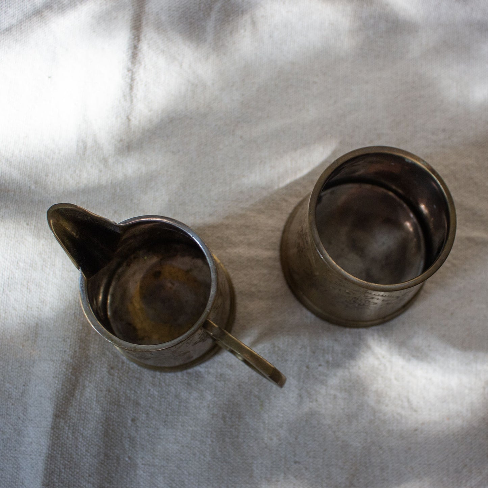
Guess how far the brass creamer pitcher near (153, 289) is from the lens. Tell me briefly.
The z-distance from the camera to the brass creamer pitcher near (153, 289) is 30.8cm.
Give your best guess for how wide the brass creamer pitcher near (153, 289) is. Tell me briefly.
The true width of the brass creamer pitcher near (153, 289) is 6.1cm.
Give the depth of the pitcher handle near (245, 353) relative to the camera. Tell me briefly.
The camera sees the pitcher handle near (245, 353) at a depth of 25.6cm.
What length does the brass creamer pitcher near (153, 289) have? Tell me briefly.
At full length, the brass creamer pitcher near (153, 289) measures close to 13.0cm.
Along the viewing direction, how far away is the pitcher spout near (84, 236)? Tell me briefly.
The distance from the camera to the pitcher spout near (84, 236) is 26.9cm.
